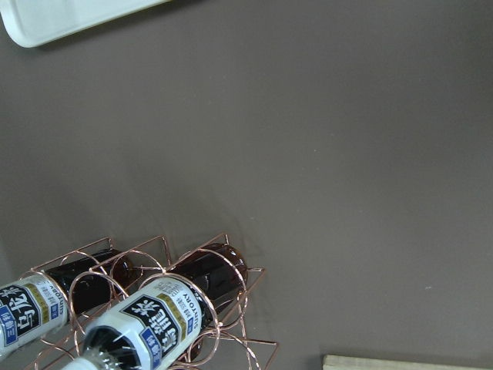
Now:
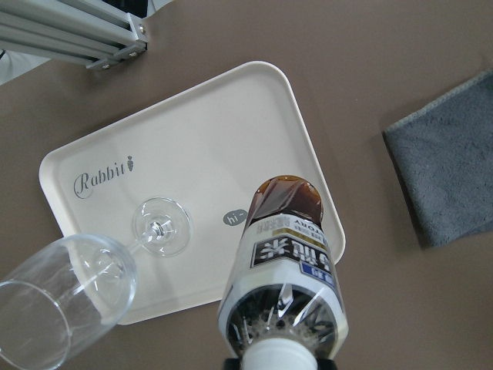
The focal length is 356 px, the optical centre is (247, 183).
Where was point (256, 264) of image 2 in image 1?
moved
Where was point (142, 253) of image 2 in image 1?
out of view
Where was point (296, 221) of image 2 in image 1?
moved
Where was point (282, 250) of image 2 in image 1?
moved
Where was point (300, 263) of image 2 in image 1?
moved
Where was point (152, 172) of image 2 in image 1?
out of view
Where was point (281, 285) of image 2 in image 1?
moved
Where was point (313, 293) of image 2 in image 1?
moved
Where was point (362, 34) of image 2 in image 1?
out of view
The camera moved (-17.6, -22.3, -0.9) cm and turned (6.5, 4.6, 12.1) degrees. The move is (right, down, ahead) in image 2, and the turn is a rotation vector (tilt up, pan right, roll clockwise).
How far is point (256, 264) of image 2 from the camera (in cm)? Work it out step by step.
Match in image 1: it moved, so can't triangulate
Depth by eye ≈ 17.0 cm
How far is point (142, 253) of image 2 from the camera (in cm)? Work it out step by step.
Match in image 1: out of view, so can't triangulate
Depth by eye ≈ 41.8 cm
